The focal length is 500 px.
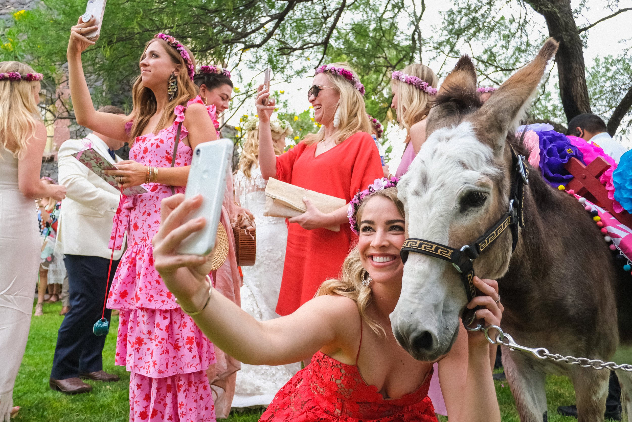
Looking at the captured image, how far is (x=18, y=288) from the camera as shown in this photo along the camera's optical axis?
366 cm

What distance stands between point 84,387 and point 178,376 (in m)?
2.29

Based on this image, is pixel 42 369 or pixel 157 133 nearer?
pixel 157 133

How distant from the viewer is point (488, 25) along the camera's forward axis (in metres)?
6.12

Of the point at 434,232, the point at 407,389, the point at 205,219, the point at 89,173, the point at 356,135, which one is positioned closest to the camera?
the point at 205,219

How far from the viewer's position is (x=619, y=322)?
8.80 ft

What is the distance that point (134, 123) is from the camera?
10.8 feet

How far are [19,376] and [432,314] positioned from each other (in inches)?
211

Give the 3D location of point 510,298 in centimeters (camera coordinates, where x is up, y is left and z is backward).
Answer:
(-41, -91, -235)

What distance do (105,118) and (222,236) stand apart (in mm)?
1158

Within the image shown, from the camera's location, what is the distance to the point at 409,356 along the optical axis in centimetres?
214

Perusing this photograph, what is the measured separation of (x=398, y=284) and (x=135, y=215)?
1.74 m

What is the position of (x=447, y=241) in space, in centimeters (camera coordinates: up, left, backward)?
(-10, -46, -173)

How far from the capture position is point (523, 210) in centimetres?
222

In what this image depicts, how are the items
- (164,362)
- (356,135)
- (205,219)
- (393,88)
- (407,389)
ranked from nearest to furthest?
1. (205,219)
2. (407,389)
3. (164,362)
4. (356,135)
5. (393,88)

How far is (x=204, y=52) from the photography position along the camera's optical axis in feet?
19.1

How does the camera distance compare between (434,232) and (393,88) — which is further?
(393,88)

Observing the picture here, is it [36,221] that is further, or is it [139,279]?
[36,221]

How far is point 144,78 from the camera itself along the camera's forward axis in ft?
10.4

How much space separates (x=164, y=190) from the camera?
119 inches

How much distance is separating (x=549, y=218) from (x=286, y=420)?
62.3 inches

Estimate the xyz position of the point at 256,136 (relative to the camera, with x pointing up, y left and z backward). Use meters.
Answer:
(0.81, 0.64, -5.42)

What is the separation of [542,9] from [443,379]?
5378mm
